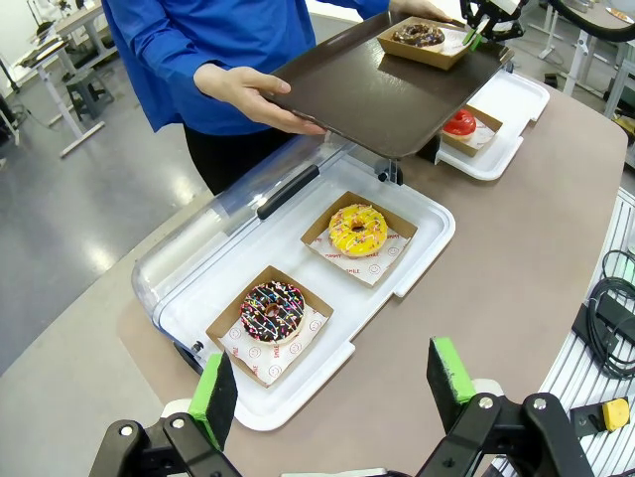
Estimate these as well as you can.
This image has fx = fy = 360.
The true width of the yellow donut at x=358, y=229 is 9.2 cm.
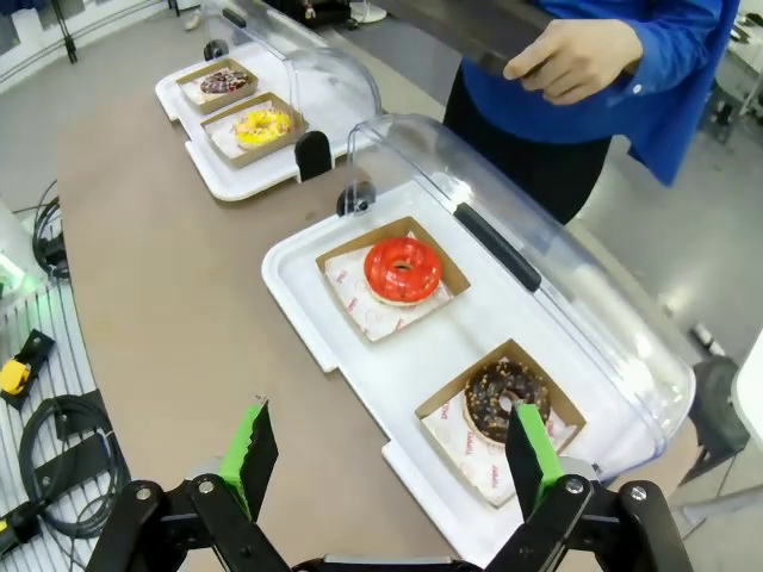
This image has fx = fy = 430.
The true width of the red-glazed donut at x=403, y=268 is 9.0 cm.
